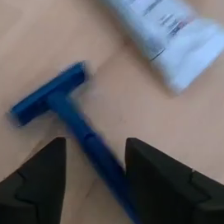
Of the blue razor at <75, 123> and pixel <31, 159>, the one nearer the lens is pixel <31, 159>.
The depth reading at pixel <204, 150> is 13.6cm.
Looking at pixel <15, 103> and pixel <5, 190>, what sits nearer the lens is pixel <5, 190>.
